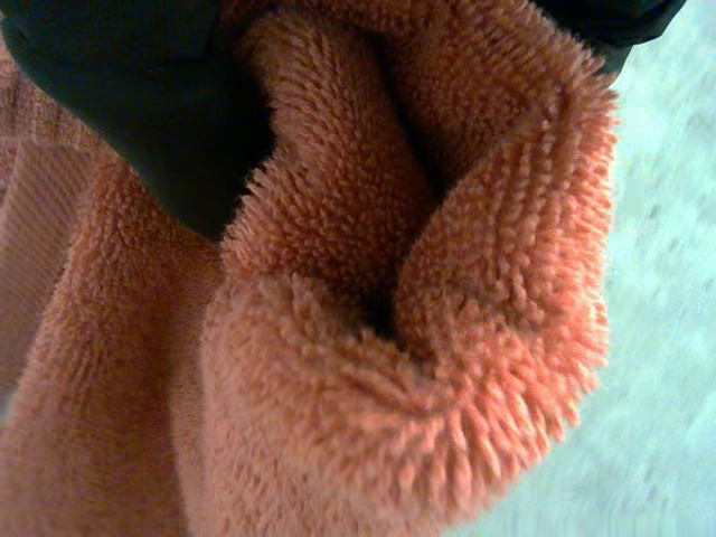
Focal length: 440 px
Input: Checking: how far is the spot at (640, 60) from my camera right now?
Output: I'd say 66.4 cm.
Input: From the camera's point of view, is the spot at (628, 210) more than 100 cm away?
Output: No.
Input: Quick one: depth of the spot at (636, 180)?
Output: Maybe 61.2 cm.
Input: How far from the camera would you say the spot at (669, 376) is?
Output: Looks like 55.4 cm.
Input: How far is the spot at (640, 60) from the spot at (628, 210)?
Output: Roughly 25.4 cm.
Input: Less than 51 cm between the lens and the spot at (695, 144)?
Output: No.
